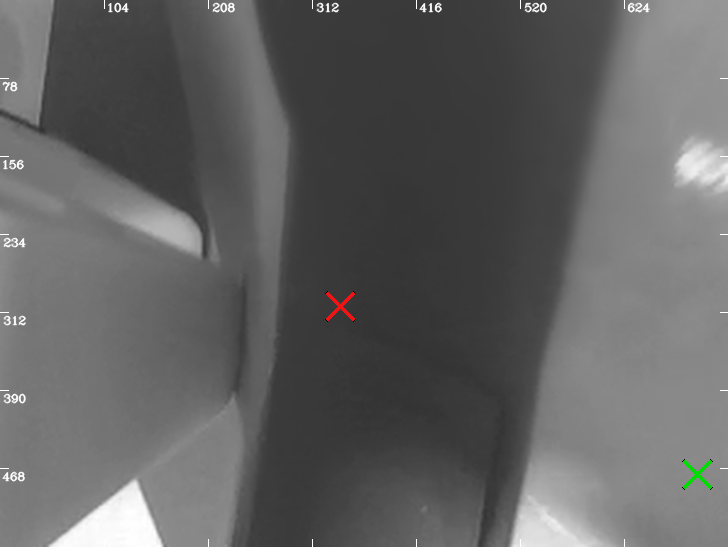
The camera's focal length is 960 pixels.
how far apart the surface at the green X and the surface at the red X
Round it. About 4 cm.
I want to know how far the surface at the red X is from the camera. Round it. About 12 cm.
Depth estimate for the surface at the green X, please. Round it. About 10 cm.
